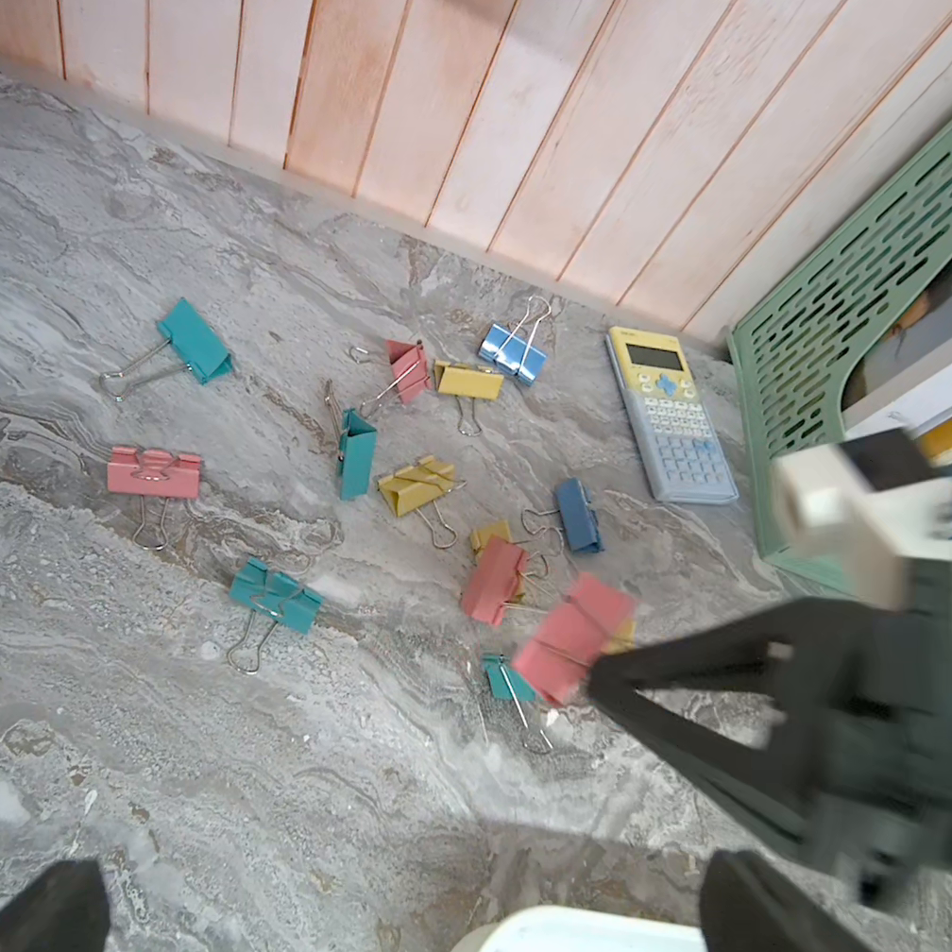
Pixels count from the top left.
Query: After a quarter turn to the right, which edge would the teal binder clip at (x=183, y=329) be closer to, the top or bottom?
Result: top
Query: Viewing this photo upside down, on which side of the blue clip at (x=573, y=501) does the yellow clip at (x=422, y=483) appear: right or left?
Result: right
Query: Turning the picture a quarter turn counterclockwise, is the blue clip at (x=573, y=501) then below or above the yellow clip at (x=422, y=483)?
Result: above
